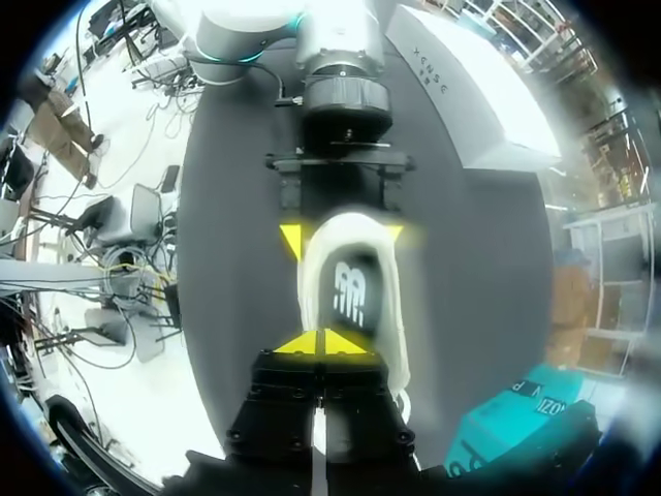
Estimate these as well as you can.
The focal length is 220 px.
Q1. Taking point column 195, row 316 as the closer one, how much farther is point column 153, row 299? Use inches.
A1. 21.9 inches

Q2. Depth reading at point column 316, row 134? Use inches.
A2. 6.3 inches

Q3. Please give distance of point column 153, row 299 from point column 212, row 361. Use inches.
A3. 34.4 inches

Q4. Is point column 212, row 361 further back in the scene than point column 153, row 319? True or false?
A4. false

Q5. Report the point-to-point distance between point column 235, row 76 and point column 153, row 319. Use inches.
A5. 38.5 inches

Q6. From this vantage point, how far off is point column 235, row 76? Use inches.
A6. 8.6 inches

Q7. What's the range from the camera to point column 458, row 136? Use inches.
A7. 10.3 inches

